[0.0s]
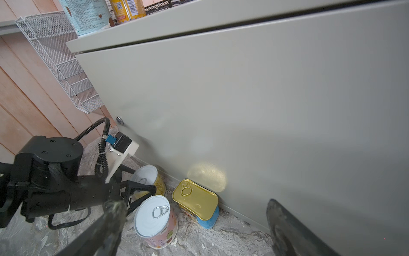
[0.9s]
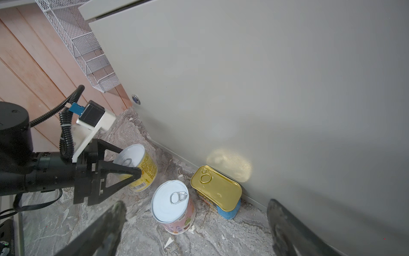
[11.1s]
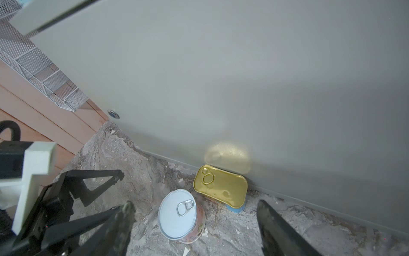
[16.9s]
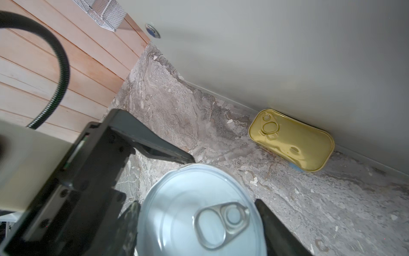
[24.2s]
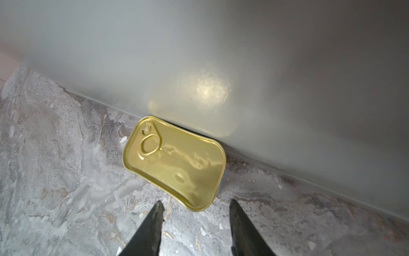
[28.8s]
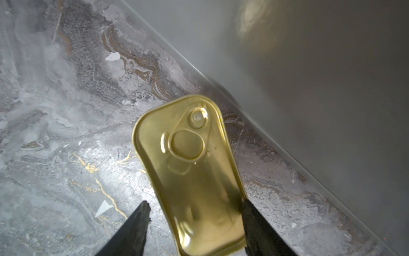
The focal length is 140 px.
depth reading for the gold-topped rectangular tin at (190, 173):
9.0 cm
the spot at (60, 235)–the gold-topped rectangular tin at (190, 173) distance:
15.2 cm
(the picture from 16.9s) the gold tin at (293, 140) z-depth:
21.1 cm
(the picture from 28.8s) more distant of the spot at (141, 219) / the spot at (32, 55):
the spot at (32, 55)
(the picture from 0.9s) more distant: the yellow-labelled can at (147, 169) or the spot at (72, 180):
the yellow-labelled can at (147, 169)
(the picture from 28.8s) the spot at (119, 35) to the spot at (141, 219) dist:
13.5 cm
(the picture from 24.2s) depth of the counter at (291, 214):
14.0 cm
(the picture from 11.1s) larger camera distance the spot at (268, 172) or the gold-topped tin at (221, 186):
the gold-topped tin at (221, 186)
